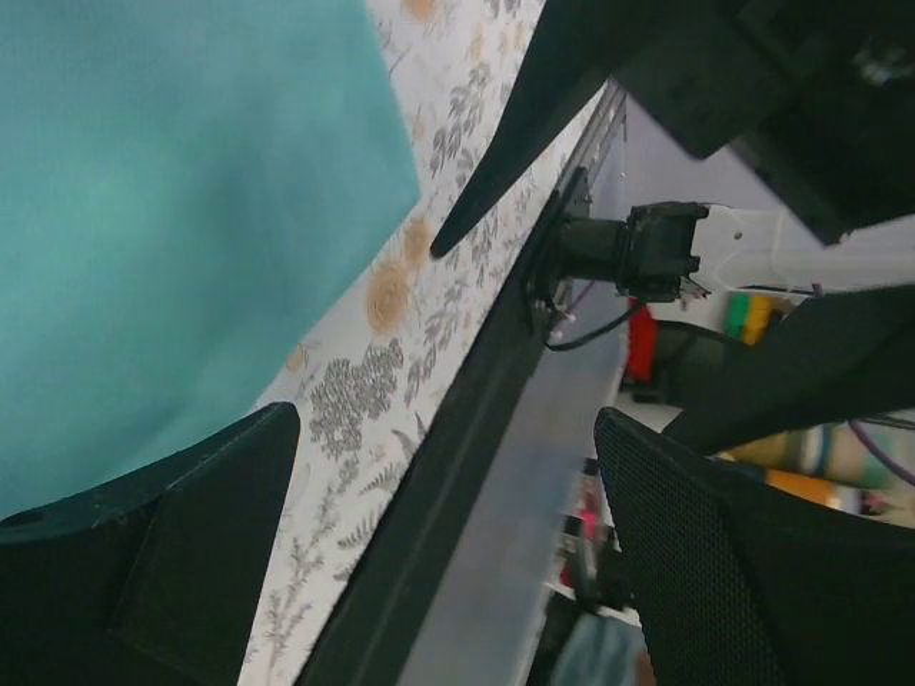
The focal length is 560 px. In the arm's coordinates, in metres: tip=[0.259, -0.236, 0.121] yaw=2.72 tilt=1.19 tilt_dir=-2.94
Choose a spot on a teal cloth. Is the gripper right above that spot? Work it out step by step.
Teal cloth: at (208, 170)
Spot straight below the gripper: (214, 367)
Error right in the image: about 0.012 m
Error up in the image: about 0.062 m
Image right, in the arm's axes = (cos(yaw), sin(yaw)) = (cos(2.72), sin(2.72)) = (-0.912, 0.409)
Image up, in the arm's axes = (-sin(yaw), cos(yaw)) = (-0.409, -0.912)
Move = error right * image right + error up * image up = 0.012 * (-0.912, 0.409) + 0.062 * (-0.409, -0.912) = (-0.036, -0.052) m
New position = tip + move = (0.259, -0.236) + (-0.036, -0.052) = (0.223, -0.288) m
Length of the move = sqrt((-0.036)^2 + (-0.052)^2) = 0.063 m
Lined up (within 0.02 m)? 0.063 >= 0.02, so no
